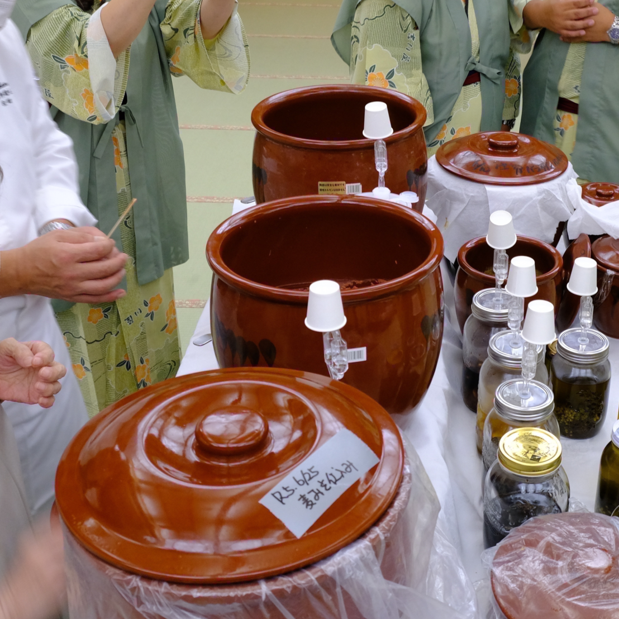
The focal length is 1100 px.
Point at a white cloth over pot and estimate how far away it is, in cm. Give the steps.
Location: (486, 199)
Edge pixels: (427, 204), (580, 198)
Size in the image = √((580 - 427)² + (204 - 198)²) = 153 px
True size ≈ 27.1 cm
Distance from the camera = focal length × true size / size in the image = 1100 × 27.1 / 153 = 194.8 cm
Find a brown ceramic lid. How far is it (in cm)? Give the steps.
Location: (222, 475)
Edge pixels: (56, 499), (401, 446)
Size in the image = √((401 - 56)² + (499 - 446)²) = 349 px
True size ≈ 34.4 cm
Distance from the camera = focal length × true size / size in the image = 1100 × 34.4 / 349 = 108.4 cm
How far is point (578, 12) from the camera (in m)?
2.737
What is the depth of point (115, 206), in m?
2.411
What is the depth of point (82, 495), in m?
1.070
